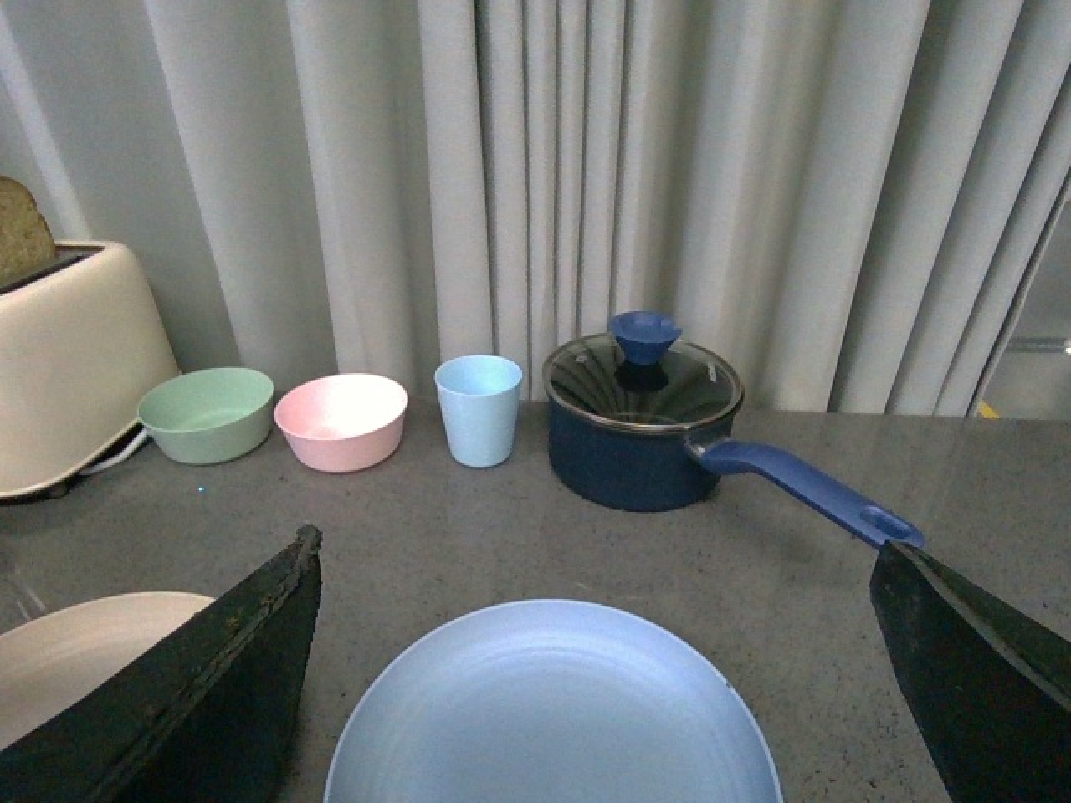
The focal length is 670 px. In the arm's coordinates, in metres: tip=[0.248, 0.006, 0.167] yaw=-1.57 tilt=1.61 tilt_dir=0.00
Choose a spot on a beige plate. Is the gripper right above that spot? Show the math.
Beige plate: pixel (69, 651)
Going straight down, the gripper lands: below the image
Error right in the image ≈ -0.297 m
Error up in the image ≈ 0.207 m
Image right, in the arm's axes = (cos(yaw), sin(yaw)) = (cos(-1.57), sin(-1.57)) = (0.001, -1.000)
Image up, in the arm's axes = (-sin(yaw), cos(yaw)) = (1.000, 0.001)
Move = error right × image right + error up × image up = -0.297 × (0.001, -1.000) + 0.207 × (1.000, 0.001) = (0.207, 0.297) m
New position = tip + move = (0.248, 0.006) + (0.207, 0.297) = (0.455, 0.303) m
Length of the move = √(0.207² + 0.297²) = 0.362 m
Lined up (within 0.02 m)? 0.362 ≥ 0.02, so no
